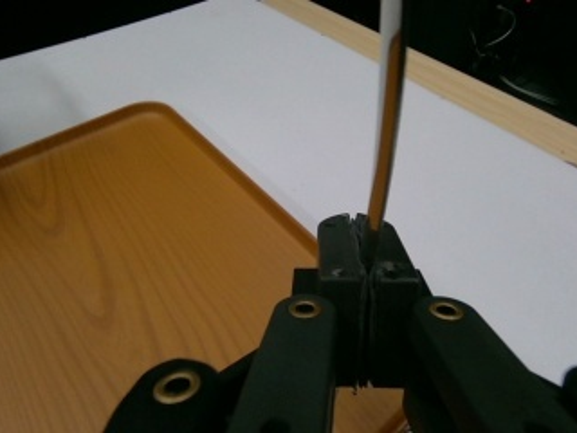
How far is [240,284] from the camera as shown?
277mm

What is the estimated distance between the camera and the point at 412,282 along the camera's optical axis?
2.89 inches

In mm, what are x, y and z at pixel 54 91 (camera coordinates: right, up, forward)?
(-263, 142, 459)

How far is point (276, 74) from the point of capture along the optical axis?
46.5cm

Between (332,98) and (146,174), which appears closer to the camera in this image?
(146,174)

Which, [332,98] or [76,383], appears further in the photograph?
[332,98]

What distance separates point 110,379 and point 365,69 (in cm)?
40.6

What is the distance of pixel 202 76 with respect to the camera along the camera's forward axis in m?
0.47

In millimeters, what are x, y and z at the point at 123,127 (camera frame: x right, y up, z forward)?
(-165, 90, 405)

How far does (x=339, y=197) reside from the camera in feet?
1.09

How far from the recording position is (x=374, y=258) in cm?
8.3

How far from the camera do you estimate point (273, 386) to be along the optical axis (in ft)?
0.17

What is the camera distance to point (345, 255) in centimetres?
8.5

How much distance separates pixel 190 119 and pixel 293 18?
0.967ft

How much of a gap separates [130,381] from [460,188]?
11.35 inches

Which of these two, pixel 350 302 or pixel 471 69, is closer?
pixel 350 302

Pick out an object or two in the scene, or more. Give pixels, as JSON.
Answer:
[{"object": "spoon handle", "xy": [388, 109]}]

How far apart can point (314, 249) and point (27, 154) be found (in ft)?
0.94
